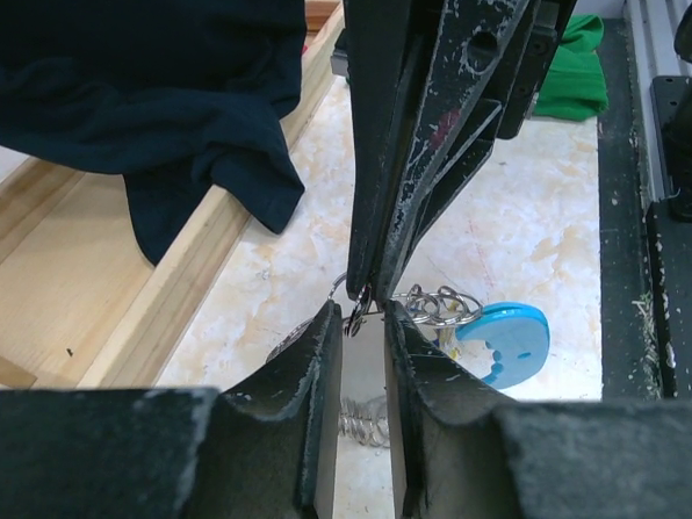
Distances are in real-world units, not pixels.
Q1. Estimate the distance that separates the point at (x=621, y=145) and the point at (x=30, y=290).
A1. 57.6 centimetres

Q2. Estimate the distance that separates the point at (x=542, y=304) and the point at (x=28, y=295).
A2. 43.7 centimetres

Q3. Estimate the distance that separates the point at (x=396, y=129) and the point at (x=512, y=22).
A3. 3.8 centimetres

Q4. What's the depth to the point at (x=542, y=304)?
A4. 33.3 centimetres

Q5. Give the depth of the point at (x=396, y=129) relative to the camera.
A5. 12.3 centimetres

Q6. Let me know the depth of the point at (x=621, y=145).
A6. 43.8 centimetres

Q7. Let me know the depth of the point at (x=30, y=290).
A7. 41.4 centimetres

